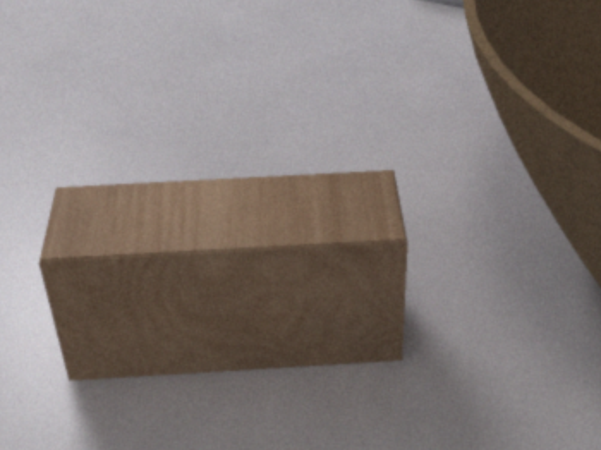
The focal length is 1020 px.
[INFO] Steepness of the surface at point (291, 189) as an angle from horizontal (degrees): 0
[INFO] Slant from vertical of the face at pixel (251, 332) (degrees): 0
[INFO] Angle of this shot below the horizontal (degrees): 42
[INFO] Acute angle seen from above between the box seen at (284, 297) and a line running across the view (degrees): 3
